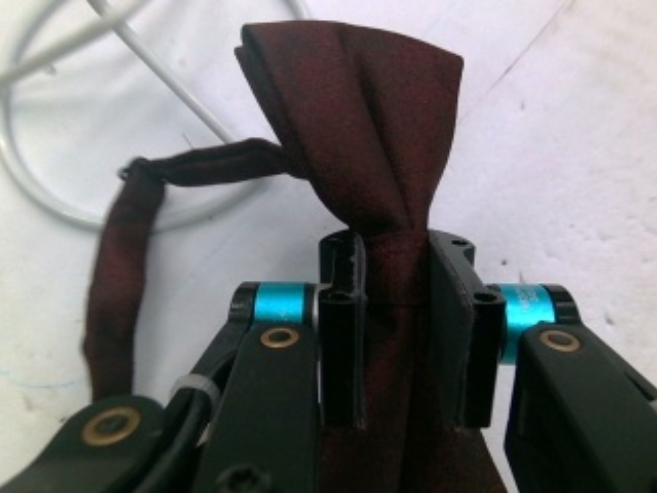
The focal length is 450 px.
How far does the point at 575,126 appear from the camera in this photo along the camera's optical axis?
0.537 feet

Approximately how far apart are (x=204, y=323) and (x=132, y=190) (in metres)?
0.059

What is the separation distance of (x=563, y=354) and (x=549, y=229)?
0.102 metres

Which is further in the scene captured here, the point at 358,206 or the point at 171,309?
the point at 171,309

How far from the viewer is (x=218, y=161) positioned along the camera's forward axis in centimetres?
15.7

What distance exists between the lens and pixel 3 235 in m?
0.176

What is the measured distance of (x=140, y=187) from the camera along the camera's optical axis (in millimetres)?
171

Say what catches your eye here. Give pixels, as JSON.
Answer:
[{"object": "dark red bow tie", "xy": [366, 134]}]

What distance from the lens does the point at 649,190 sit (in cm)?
15.4

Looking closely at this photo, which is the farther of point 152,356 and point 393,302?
point 152,356

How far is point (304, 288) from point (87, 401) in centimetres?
11.3

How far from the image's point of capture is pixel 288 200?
16.8 cm

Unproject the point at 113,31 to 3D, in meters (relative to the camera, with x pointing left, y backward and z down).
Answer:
(0.094, -0.198, -0.094)

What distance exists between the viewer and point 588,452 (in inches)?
1.88

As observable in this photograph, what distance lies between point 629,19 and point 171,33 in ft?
0.625

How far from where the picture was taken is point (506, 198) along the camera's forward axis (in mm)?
159

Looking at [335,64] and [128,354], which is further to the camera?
[128,354]

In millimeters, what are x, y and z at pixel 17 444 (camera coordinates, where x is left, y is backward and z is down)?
(105, -154, 67)
